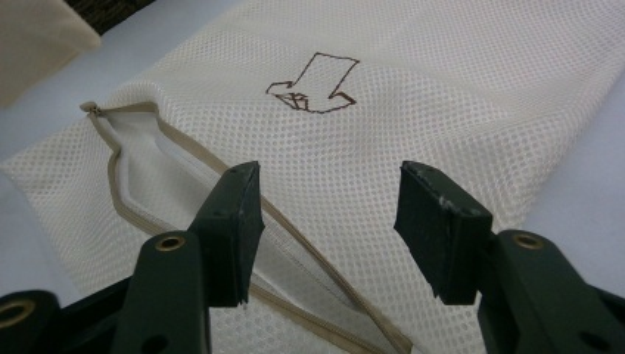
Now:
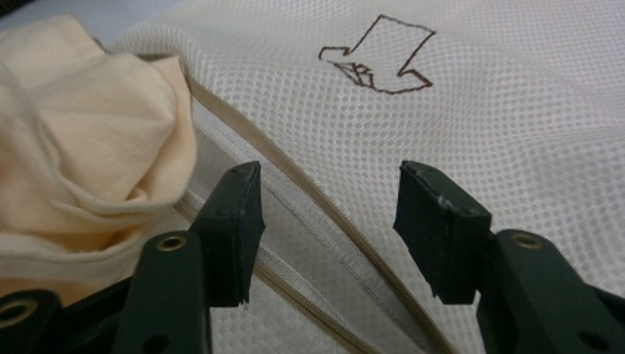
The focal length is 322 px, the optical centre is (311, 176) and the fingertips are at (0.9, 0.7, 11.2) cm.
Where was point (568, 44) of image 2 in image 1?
[472, 57]
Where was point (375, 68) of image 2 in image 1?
[310, 95]
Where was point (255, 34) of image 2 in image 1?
[213, 80]
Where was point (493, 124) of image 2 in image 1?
[411, 128]
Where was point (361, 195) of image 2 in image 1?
[300, 197]
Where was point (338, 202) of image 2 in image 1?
[281, 206]
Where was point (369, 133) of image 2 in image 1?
[305, 146]
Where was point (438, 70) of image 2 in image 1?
[361, 90]
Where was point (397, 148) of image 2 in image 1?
[329, 155]
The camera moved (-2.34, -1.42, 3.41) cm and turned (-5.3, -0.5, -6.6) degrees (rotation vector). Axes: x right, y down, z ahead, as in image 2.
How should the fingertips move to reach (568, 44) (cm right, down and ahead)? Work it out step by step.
Match in image 1: (472, 57)
Lens distortion: small
Without the rotation = (472, 57) rotated by (5.3, 0.5, 6.6) degrees = (497, 42)
Shift in x = 497 − 568 = -71 px
Pixels from centre = 497 − 311 = 186 px
Depth = (focal length × move right − pixels from centre × move ahead) / shift = (322 × (-2.34) − 186 × 3.41) / (-71) = (-753.48 − 634.26) / (-71) = -1387.74 / (-71) = 19.5 cm
Right of the camera ≈ 15.7 cm
Down from the camera ≈ -8.1 cm
From the fingertips = (right, down, depth) − fingertips = (15.7, -8.1, 19.5) − (0.9, 0.7, 11.2) = (14.8, -8.8, 8.3) cm
Between the fingers? no
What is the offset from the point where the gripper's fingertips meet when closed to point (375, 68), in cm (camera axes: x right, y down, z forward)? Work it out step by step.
Match in image 1: (310, 95)
Lens distortion: small
Without the rotation = (310, 95) rotated by (5.3, 0.5, 6.6) degrees = (324, 63)
Shift in x = 324 − 375 = -51 px
Pixels from centre = 324 − 311 = 13 px
Depth = (focal length × move right − pixels from centre × move ahead) / shift = (322 × (-2.34) − 13 × 3.41) / (-51) = (-753.48 − 44.33) / (-51) = -797.81 / (-51) = 15.6 cm
Right of the camera = (x − centre x) × depth / focal length = (375 − 311) × 15.6 / 322 = 3.1 cm
Down from the camera = (y − centre y) × depth / focal length = (68 − 176) × 15.6 / 322 = -5.2 cm
From the fingertips = (right, down, depth) − fingertips = (3.1, -5.2, 15.6) − (0.9, 0.7, 11.2) = (2.2, -5.9, 4.4) cm
Between the fingers? no
